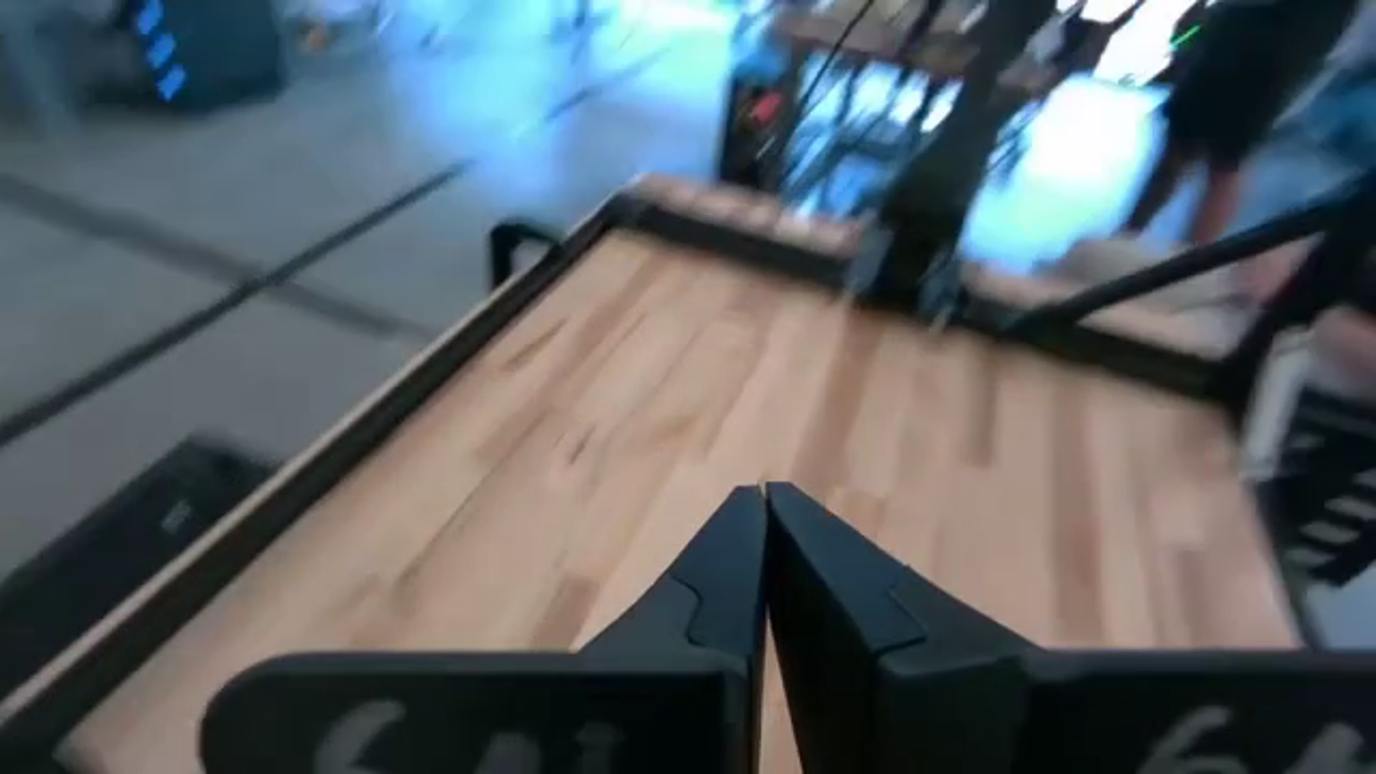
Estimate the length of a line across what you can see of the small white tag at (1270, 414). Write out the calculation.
True size: about 16.1 cm
Edges: (1249, 480), (1299, 329)
Apparent size = sqrt((1299 - 1249)^2 + (480 - 329)^2) = 159 px
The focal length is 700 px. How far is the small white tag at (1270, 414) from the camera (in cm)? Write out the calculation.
Distance = focal length * true size / apparent size = 700 * 16.1 / 159 = 70.9 cm
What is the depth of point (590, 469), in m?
0.574
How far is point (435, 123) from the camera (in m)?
3.089
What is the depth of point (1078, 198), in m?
3.021
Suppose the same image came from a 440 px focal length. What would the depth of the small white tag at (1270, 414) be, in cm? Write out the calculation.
Distance = focal length * true size / apparent size = 440 * 16.1 / 159 = 44.6 cm
